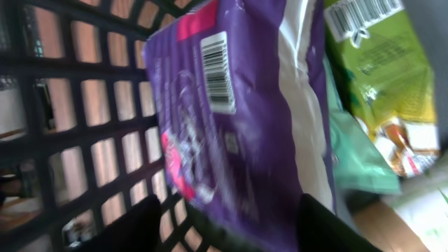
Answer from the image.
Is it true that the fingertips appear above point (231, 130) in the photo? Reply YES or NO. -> NO
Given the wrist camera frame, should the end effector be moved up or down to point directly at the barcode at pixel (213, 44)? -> up
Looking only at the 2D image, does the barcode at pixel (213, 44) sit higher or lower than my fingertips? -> higher
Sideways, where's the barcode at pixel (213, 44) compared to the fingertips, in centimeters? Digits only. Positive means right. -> -0.4
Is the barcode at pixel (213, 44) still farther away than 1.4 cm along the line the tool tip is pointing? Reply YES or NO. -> YES
